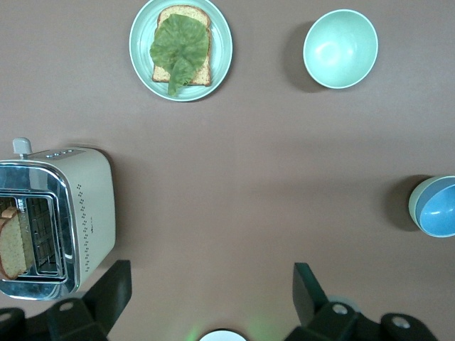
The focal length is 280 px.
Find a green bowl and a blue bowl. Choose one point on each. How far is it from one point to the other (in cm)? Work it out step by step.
Green bowl: at (340, 46), depth ≈ 53.6 cm
Blue bowl: at (434, 217), depth ≈ 59.0 cm
Difference across the image ≈ 41.0 cm
Depth difference = 59.0 − 53.6 = 5.4 cm
Straight-line distance = √(difference across the image² + depth difference²) = √(41.0² + 5.4²) = 41.4 cm
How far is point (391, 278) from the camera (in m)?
0.66
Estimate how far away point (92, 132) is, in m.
0.59
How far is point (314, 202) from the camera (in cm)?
62.1
